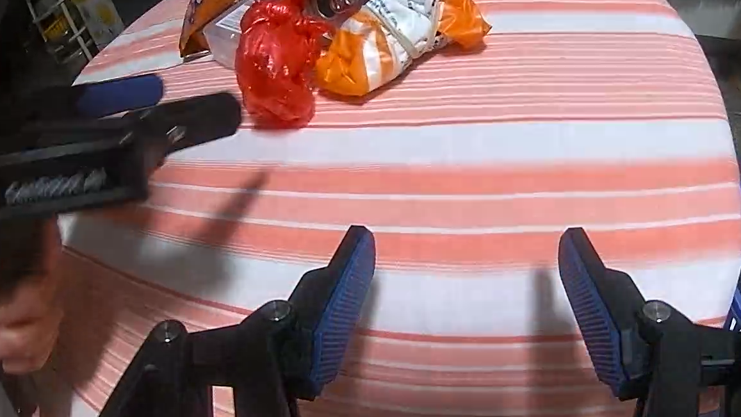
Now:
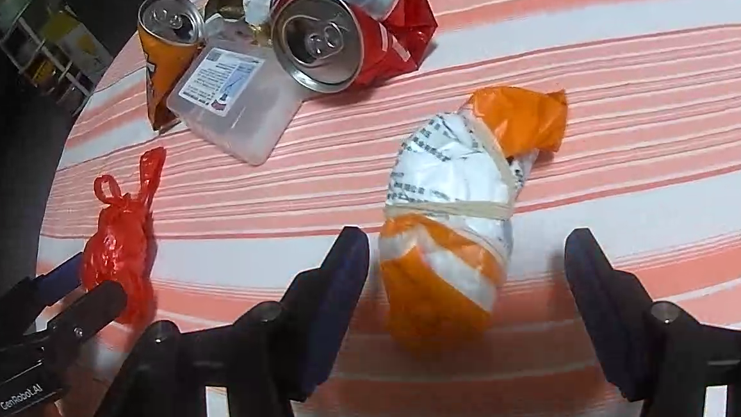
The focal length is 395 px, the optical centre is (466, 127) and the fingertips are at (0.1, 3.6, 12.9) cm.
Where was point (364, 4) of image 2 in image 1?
out of view
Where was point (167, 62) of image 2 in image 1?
out of view
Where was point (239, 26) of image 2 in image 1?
out of view
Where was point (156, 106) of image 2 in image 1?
[190, 35]
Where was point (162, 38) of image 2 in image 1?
out of view
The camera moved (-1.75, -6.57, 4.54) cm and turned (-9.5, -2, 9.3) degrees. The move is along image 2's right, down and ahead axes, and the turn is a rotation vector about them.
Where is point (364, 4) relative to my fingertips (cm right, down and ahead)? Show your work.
Same point in image 1: out of view, so can't triangulate
Estimated depth ≈ 17.1 cm
Right of the camera ≈ -4.7 cm
Down from the camera ≈ -5.6 cm
From the fingertips = (right, down, depth) - fingertips = (-4.7, -5.6, 17.1) - (0.1, 3.6, 12.9) = (-4.8, -9.2, 4.2) cm
If I closed now, would that point be between the fingertips? no
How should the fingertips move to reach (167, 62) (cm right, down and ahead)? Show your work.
Same point in image 1: out of view, so can't triangulate
Estimated depth ≈ 19.4 cm
Right of the camera ≈ -18.9 cm
Down from the camera ≈ -4.1 cm
From the fingertips = (right, down, depth) - fingertips = (-18.9, -4.1, 19.4) - (0.1, 3.6, 12.9) = (-19.0, -7.7, 6.5) cm
If I closed now, would that point be between the fingertips? no
